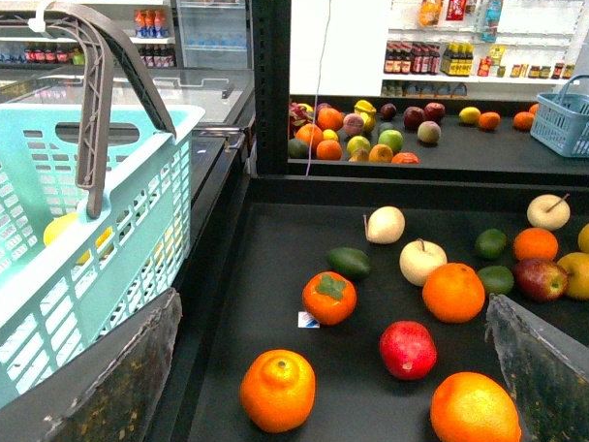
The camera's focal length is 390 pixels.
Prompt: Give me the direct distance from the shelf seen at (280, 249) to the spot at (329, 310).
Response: 24.4 cm

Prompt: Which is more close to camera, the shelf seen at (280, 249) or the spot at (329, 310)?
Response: the spot at (329, 310)

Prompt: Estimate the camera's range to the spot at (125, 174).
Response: 27.6 cm

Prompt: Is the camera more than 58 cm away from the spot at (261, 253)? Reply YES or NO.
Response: YES

